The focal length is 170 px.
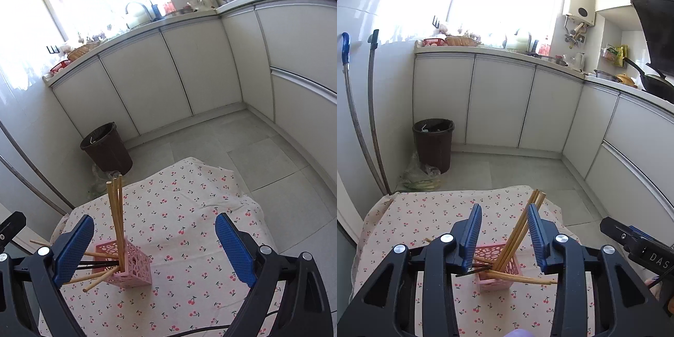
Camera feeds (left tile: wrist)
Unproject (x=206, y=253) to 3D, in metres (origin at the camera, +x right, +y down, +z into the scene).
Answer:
(0.077, 0.167, 0.292)

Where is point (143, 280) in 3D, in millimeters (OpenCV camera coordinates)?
(-42, 205, 250)

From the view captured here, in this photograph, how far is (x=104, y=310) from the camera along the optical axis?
0.240 meters

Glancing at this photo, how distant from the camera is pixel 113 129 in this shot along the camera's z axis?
89.4 centimetres

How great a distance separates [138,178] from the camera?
969 millimetres

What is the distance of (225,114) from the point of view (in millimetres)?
1147

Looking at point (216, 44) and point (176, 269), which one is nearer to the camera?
point (176, 269)

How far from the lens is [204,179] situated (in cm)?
42.1

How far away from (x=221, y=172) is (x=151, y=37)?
862 millimetres

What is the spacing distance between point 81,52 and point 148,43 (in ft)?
1.516

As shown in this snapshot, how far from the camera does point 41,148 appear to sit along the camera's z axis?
0.676 metres

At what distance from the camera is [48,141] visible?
741 millimetres

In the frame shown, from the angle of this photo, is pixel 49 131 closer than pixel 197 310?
No

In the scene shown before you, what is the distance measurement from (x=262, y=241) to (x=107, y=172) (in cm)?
89.0

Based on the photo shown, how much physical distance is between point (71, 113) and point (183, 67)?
2.658 feet

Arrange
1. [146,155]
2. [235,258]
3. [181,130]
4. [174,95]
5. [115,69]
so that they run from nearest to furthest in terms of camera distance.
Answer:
[235,258], [115,69], [174,95], [146,155], [181,130]

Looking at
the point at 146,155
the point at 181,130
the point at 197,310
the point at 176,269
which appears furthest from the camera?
the point at 181,130

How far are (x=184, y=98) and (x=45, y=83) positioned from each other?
952mm

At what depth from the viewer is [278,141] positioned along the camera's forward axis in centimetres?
78.3

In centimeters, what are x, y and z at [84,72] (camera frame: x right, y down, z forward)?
(-50.9, -60.6, 81.2)

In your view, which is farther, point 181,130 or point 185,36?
point 181,130

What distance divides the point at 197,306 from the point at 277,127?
96.0 centimetres

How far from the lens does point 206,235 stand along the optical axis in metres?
0.322
